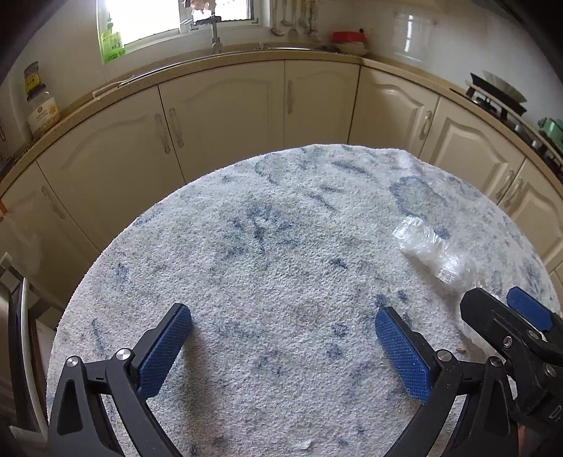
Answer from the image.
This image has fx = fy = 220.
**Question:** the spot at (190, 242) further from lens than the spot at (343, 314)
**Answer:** yep

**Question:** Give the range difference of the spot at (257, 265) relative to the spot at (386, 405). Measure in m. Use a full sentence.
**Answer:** The depth of the spot at (257, 265) exceeds that of the spot at (386, 405) by 0.050 m.

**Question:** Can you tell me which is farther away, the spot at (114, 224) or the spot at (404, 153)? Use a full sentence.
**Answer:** Of the spot at (114, 224) and the spot at (404, 153), the one farther from the camera is the spot at (114, 224).

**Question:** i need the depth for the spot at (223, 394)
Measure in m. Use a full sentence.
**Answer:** From the viewpoint of this photo, the spot at (223, 394) is 0.086 m away.

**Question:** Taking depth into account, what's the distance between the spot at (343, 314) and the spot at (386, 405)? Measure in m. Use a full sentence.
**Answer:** Taking depth into account, the spot at (343, 314) and the spot at (386, 405) are 0.058 m apart.

